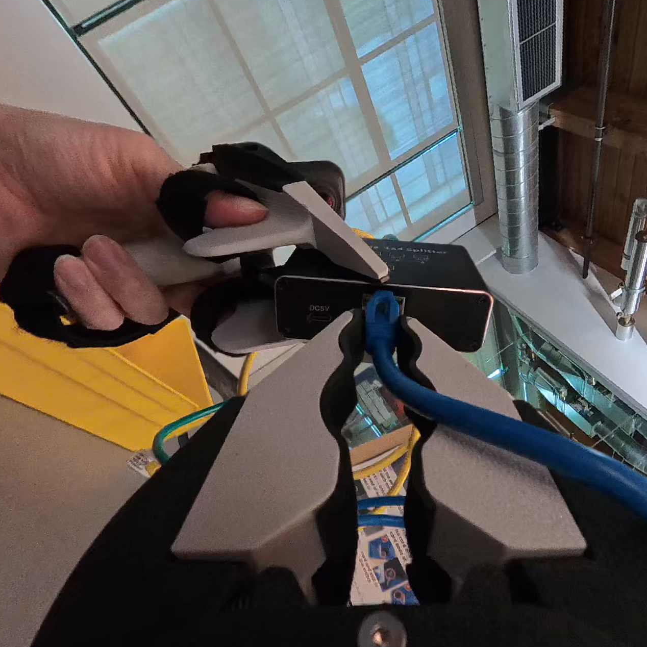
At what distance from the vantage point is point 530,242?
3244 millimetres

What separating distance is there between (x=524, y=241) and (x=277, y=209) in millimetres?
3541

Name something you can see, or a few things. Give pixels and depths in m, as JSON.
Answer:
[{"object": "yellow bin", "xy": [30, 355], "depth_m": 0.408}, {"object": "blue plug", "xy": [381, 313], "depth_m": 0.141}]

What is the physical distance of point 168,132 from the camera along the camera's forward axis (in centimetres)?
272.5

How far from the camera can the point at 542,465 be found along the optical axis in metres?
0.070

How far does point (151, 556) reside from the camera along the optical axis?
0.217 feet

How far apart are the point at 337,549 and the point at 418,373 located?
46 mm

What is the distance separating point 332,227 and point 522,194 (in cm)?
328.7

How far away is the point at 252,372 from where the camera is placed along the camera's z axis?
3914mm

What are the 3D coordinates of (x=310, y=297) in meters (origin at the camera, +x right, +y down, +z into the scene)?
(-0.003, -0.010, 0.166)

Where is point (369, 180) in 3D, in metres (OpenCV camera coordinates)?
(0.399, -1.142, 3.358)

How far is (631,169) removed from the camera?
9.054 ft

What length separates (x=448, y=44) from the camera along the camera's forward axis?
2902 millimetres

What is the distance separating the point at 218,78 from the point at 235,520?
119.06 inches

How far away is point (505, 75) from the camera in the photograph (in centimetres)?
233.8
